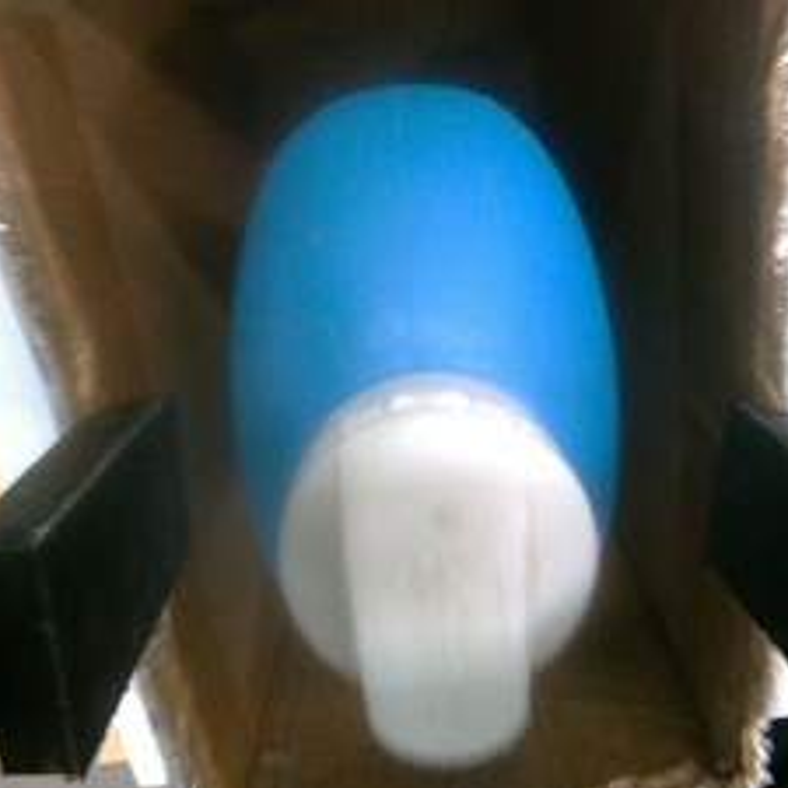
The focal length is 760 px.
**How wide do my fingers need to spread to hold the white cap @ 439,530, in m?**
Probably around 0.032 metres.

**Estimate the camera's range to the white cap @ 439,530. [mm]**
I'd estimate 70 millimetres.

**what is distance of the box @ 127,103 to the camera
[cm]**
Around 13.5 centimetres.

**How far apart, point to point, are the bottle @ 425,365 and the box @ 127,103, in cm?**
I get 8.6 centimetres.

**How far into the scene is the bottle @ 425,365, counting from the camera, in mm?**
86 millimetres.

